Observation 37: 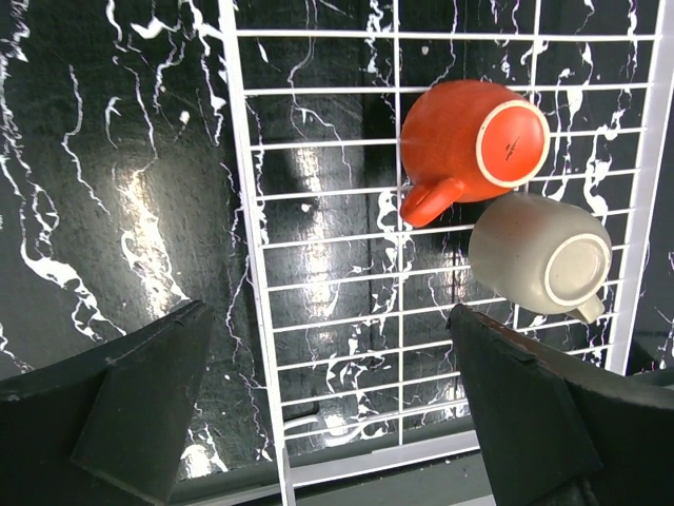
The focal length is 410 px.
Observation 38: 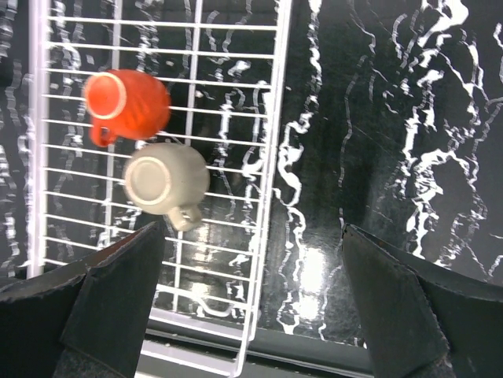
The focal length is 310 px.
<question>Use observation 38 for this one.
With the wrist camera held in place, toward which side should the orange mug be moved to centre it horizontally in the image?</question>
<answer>Right.</answer>
